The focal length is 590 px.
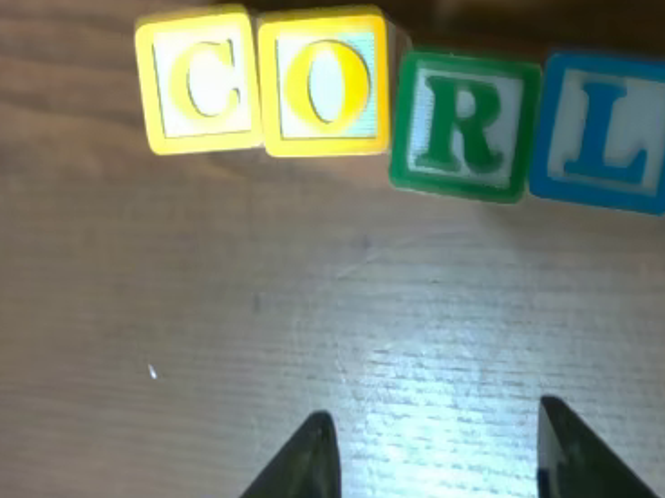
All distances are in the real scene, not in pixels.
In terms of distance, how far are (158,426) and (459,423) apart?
0.098 meters

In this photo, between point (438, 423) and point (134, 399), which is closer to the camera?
point (438, 423)

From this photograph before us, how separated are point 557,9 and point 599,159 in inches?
1.87

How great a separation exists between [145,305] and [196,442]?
47 mm

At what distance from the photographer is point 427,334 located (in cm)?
16.4

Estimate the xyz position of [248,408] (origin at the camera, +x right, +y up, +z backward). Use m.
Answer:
(-0.025, -0.049, -0.188)

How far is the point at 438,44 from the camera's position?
14.9 cm

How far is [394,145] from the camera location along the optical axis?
12.7 cm

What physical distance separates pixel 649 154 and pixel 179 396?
0.155m

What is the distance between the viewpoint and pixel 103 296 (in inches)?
7.76

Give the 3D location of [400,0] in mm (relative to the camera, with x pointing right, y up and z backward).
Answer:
(18, 64, -150)

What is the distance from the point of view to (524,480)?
6.42 inches

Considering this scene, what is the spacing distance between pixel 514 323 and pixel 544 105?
65mm

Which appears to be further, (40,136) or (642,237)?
(40,136)

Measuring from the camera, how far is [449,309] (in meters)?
0.161

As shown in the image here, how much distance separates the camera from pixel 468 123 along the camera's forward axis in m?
0.121

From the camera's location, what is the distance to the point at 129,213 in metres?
0.188

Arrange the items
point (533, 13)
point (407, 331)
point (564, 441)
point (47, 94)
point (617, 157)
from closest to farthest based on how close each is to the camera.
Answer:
1. point (564, 441)
2. point (617, 157)
3. point (533, 13)
4. point (407, 331)
5. point (47, 94)

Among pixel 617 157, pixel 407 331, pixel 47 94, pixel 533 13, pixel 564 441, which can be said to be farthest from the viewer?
pixel 47 94

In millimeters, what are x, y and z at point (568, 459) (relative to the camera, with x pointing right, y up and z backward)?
(29, -26, -70)

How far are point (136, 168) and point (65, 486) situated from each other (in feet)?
0.379

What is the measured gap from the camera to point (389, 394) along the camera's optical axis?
17.2 centimetres
